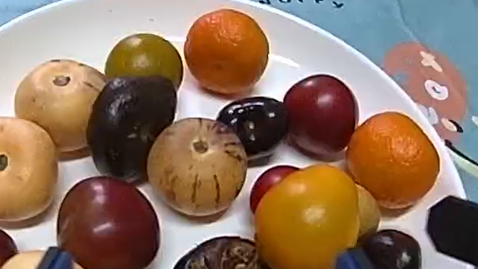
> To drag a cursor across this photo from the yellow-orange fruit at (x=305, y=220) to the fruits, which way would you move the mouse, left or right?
left
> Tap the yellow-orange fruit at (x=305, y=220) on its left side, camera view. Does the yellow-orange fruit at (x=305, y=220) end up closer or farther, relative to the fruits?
farther
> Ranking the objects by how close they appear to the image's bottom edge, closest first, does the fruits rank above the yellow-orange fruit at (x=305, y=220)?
no
